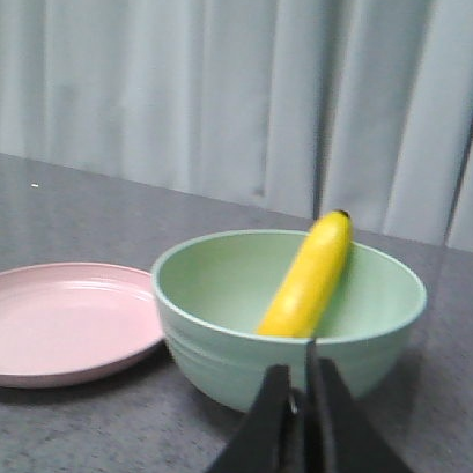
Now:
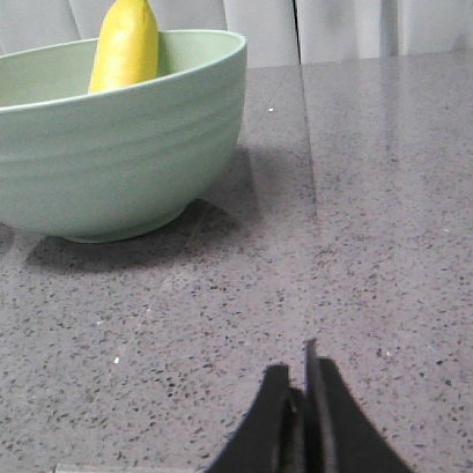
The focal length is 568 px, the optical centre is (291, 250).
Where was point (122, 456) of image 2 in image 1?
out of view
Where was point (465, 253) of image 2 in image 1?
out of view
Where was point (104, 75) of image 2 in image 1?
[298, 274]
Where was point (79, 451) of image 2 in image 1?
out of view
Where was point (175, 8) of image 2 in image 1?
[349, 172]
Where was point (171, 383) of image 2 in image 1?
out of view
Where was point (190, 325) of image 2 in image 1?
out of view
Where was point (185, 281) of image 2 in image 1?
out of view
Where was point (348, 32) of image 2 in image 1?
out of view
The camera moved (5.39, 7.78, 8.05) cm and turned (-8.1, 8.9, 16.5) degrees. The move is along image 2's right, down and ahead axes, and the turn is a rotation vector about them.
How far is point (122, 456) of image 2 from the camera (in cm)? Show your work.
Same point in image 1: out of view, so can't triangulate
Estimated depth ≈ 20.2 cm
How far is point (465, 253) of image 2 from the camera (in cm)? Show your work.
Same point in image 1: out of view, so can't triangulate
Estimated depth ≈ 29.1 cm
